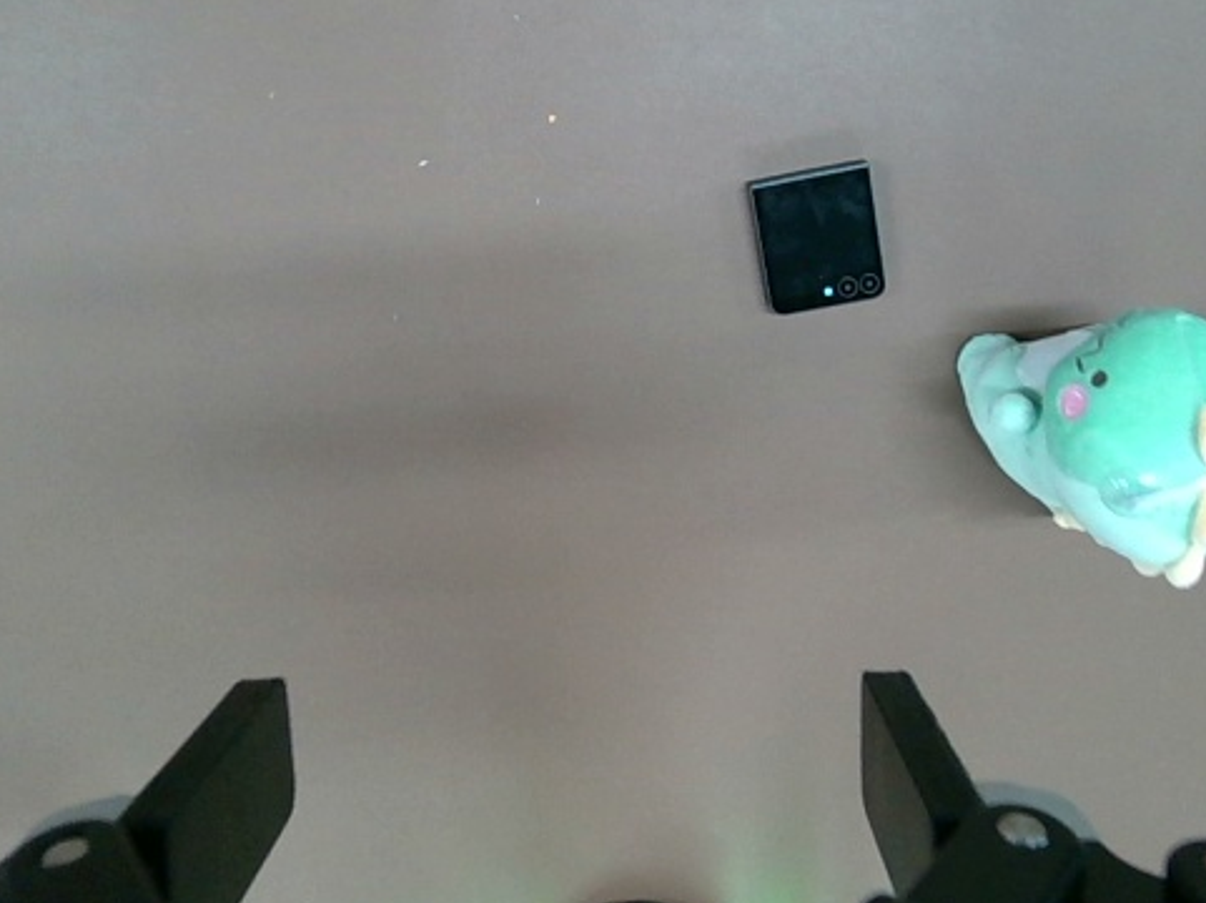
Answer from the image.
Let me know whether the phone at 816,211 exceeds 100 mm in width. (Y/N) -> N
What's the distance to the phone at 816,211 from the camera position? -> 58.2 cm
